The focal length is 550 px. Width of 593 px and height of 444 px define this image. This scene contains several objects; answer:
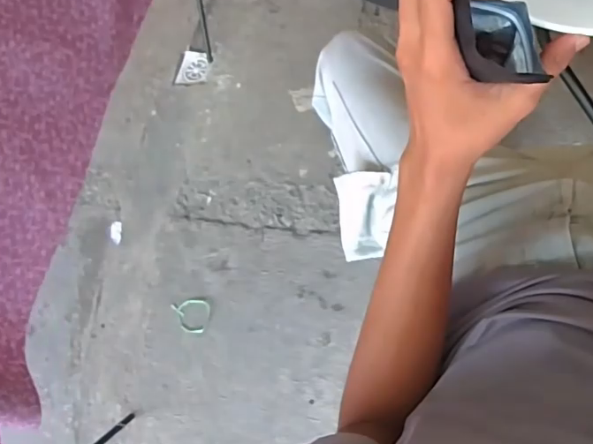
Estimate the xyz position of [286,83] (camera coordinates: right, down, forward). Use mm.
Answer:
(-32, -327, 1284)

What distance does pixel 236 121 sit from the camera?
1.29 metres

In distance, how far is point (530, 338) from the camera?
1.110 feet

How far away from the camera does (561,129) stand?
3.314 ft

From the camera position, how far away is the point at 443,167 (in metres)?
0.33

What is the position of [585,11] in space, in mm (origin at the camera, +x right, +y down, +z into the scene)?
(171, -128, 278)

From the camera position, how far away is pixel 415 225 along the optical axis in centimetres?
34.7

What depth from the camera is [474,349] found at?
0.36 metres

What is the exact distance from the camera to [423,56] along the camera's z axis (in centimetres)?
28.3

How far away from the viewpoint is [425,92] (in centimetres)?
29.9

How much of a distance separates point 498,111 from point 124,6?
0.97 meters

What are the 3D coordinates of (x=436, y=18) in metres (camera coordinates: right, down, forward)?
(0.070, -0.106, 0.263)

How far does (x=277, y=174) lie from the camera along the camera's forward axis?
1.23 metres
